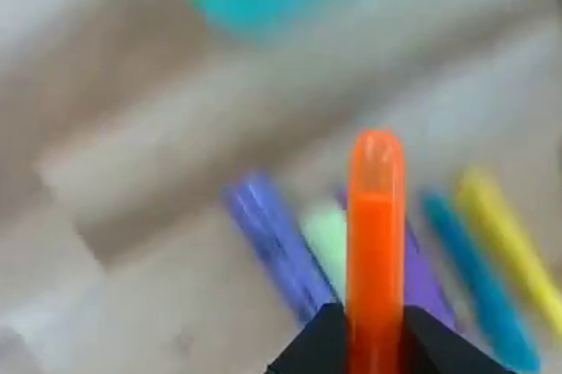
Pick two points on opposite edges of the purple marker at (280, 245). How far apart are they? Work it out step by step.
Real size: about 1.6 cm
Endpoints: (260, 259), (299, 234)
Size in pixels = sqrt((299 - 260)^2 + (259 - 234)^2) = 46 px
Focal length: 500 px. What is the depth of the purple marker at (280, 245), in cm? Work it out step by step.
Distance = focal length * real size / size in pixels = 500 * 1.6 / 46 = 17.4 cm
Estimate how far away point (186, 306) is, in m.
0.187
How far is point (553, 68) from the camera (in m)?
0.193
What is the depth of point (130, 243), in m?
0.181
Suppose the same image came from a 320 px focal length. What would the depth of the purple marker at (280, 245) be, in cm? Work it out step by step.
Distance = focal length * real size / size in pixels = 320 * 1.6 / 46 = 11.1 cm
